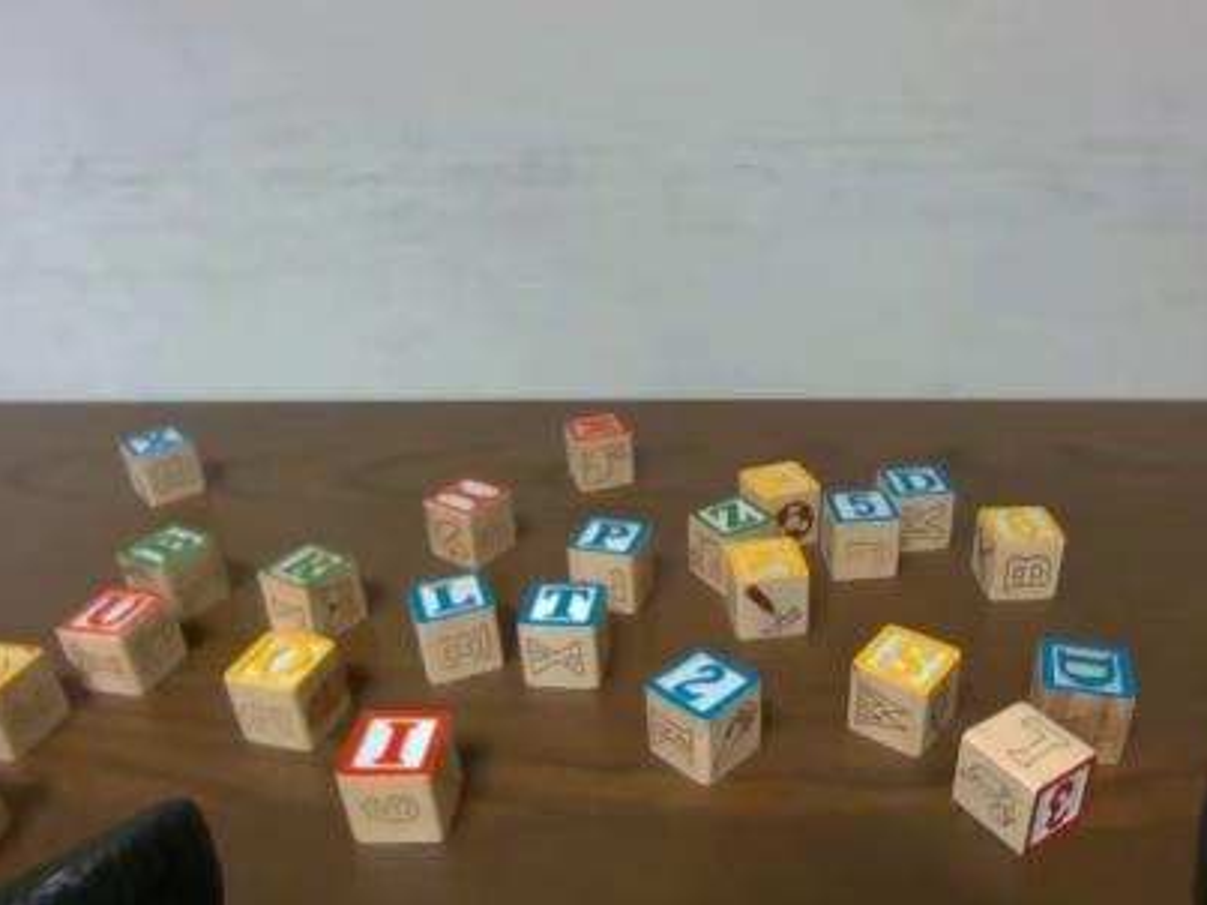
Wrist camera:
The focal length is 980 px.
[request] Depth estimate for the yellow-faced cube @ column 905, row 669, please. (Unit: centimetres) A rough figure will do.
[reply] 34
[request] Before I pick it up, is the yellow-faced cube @ column 905, row 669 wider than 1.8 cm? True or false?
[reply] True
